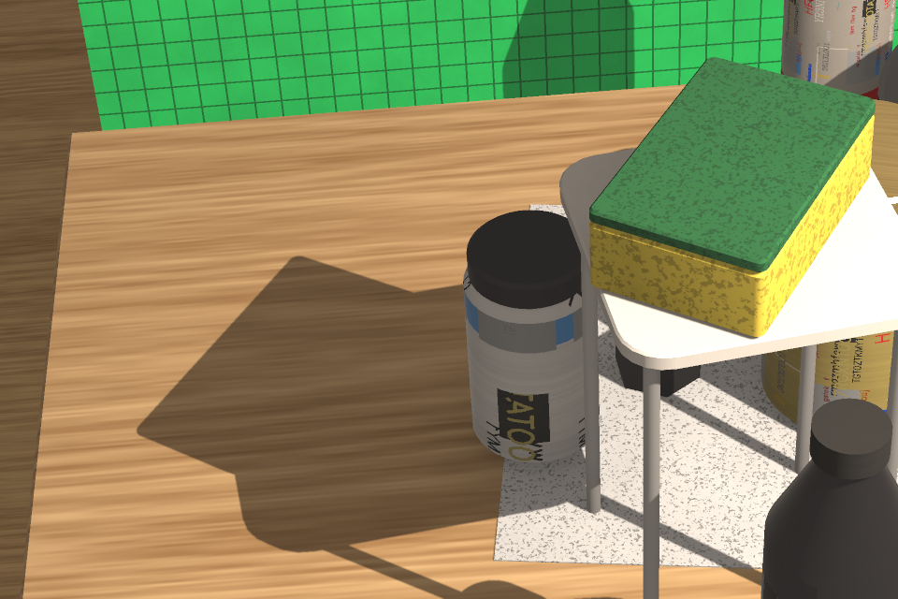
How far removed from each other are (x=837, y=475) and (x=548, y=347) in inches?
9.18

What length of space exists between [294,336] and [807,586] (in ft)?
1.303

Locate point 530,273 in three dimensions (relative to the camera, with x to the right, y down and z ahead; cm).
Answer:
(3.7, -1.2, 106.1)

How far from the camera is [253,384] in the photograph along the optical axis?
1.186 meters

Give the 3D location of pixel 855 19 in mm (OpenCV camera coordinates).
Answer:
(215, -149, 1242)

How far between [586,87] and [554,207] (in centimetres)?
31.5

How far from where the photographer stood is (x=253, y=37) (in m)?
1.537

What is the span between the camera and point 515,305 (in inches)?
41.82

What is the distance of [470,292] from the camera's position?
3.548ft

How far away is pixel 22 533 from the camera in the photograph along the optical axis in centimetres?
237.4

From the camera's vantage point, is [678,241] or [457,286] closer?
[678,241]

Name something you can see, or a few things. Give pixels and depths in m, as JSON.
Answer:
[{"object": "sponge", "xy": [731, 195], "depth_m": 0.897}]

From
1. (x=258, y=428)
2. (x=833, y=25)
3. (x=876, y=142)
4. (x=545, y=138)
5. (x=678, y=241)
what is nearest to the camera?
(x=678, y=241)

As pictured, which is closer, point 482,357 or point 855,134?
point 855,134

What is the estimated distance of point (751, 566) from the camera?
3.522 ft

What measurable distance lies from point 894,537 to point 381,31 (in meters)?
0.737

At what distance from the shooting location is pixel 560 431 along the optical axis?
1113 millimetres

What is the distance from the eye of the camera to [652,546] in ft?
3.183
